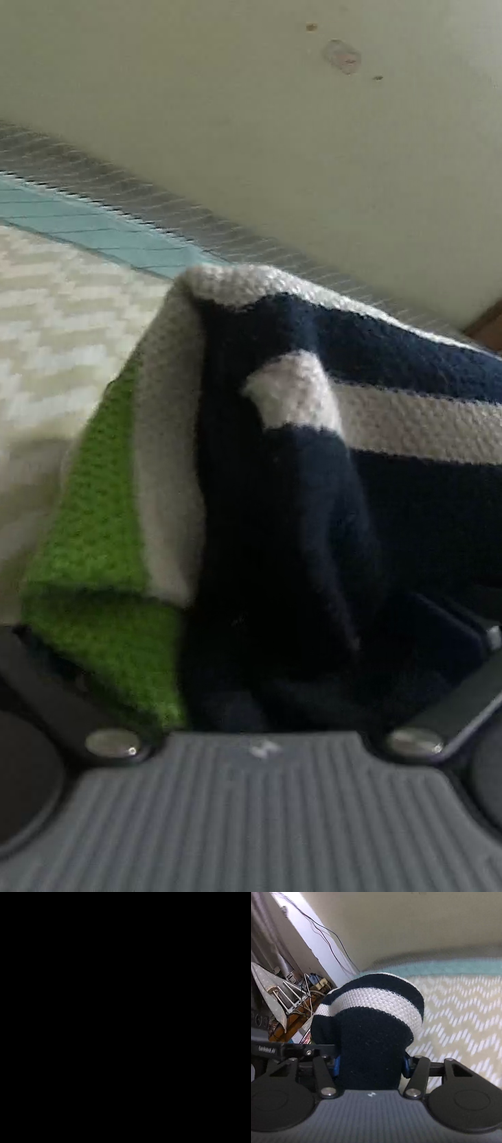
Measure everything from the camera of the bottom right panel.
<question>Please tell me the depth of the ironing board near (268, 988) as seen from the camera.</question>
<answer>24.4 in.</answer>
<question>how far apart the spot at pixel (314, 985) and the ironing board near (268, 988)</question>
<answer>11.8 in.</answer>
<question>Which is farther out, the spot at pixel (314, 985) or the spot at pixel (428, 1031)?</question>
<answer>The spot at pixel (314, 985).</answer>
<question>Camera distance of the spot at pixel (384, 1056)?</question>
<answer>4.1 in.</answer>
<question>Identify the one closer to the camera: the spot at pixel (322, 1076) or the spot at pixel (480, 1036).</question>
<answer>The spot at pixel (322, 1076).</answer>
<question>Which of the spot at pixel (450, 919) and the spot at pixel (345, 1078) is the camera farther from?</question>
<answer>The spot at pixel (450, 919).</answer>
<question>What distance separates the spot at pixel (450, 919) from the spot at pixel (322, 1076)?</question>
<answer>20.1 in.</answer>
